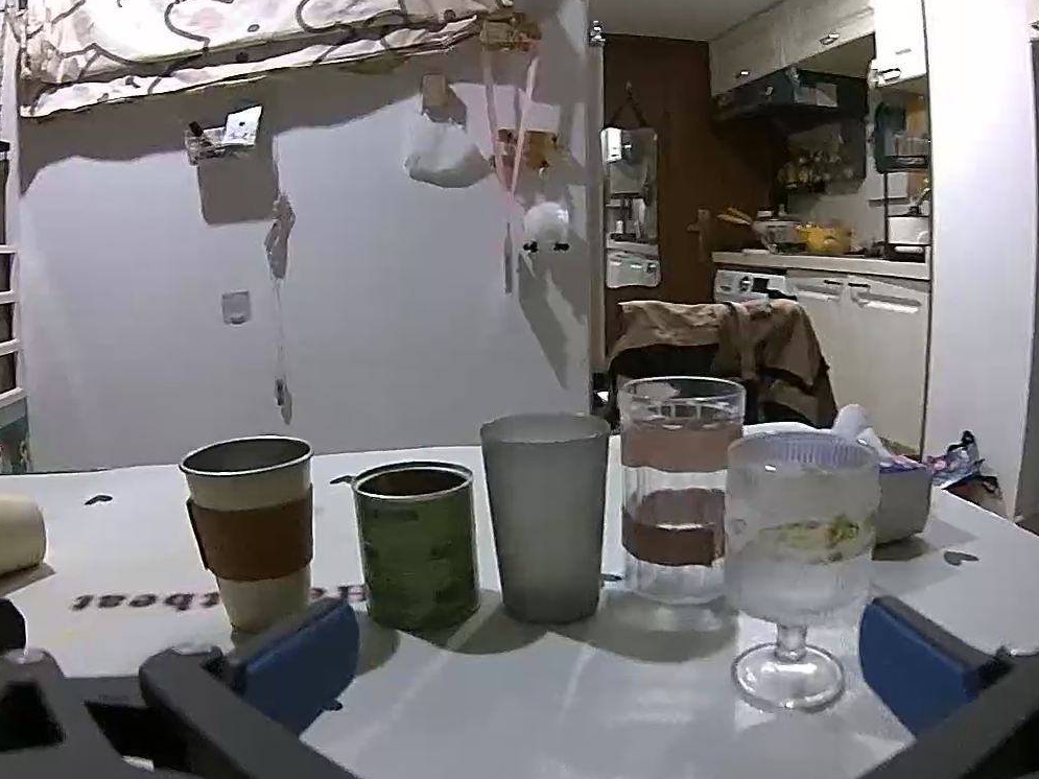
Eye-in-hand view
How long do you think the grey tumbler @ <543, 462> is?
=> Approximately 125 millimeters.
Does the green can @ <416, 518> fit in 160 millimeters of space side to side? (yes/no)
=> Yes.
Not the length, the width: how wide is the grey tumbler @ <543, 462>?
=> Approximately 63 millimeters.
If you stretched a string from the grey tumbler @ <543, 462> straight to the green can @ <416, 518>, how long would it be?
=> Approximately 79 millimeters.
